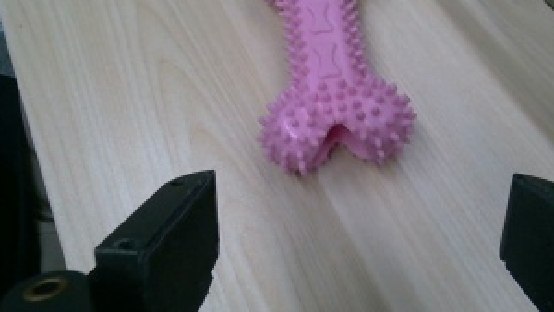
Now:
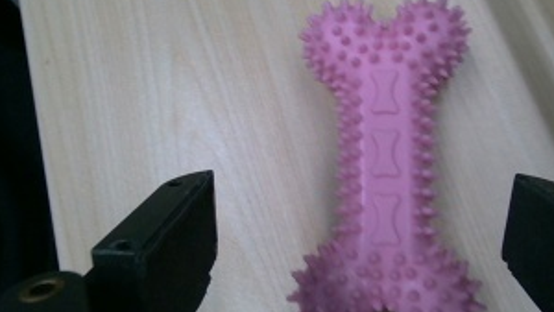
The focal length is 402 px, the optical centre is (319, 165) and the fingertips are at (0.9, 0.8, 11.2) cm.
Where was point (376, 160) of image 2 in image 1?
[314, 23]
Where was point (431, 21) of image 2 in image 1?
out of view
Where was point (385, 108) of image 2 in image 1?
out of view
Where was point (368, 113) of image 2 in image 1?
out of view
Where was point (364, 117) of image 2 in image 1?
out of view
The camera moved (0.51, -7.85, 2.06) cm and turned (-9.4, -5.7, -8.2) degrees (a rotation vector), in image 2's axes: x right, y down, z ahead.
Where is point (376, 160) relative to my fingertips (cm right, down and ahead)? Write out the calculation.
Same point in image 1: (314, 23)
Lens distortion: small
Corrected for the turn = (314, 23) rotated by (9.4, 5.7, 8.2) degrees = (382, -54)
Shift in y = -54 − 160 = -214 px
Pixels from centre = -54 − 165 = -219 px
Depth = (focal length × move down − pixels from centre × move ahead) / shift = (402 × (-7.85) − (-219) × 2.06) / (-214) = (-3155.7 − (-451.14)) / (-214) = -2704.56 / (-214) = 12.6 cm
Right of the camera = (x − centre x) × depth / focal length = (376 − 319) × 12.6 / 402 = 1.8 cm
Down from the camera = (y − centre y) × depth / focal length = (160 − 165) × 12.6 / 402 = -0.2 cm
Offset = (right, down, depth) − fingertips = (1.8, -0.2, 12.6) − (0.9, 0.8, 11.2) = (0.9, -1.0, 1.4) cm
Between the fingers? no
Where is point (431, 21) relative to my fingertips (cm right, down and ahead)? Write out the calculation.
Same point in image 1: out of view, so can't triangulate
Depth by eye ≈ 13.2 cm
Right of the camera = (x − centre x) × depth / focal length = (431 − 319) × 13.2 / 402 = 3.7 cm
Down from the camera = (y − centre y) × depth / focal length = (21 − 165) × 13.2 / 402 = -4.7 cm
Offset = (right, down, depth) − fingertips = (3.7, -4.7, 13.2) − (0.9, 0.8, 11.2) = (2.8, -5.5, 2.0) cm
Between the fingers? no
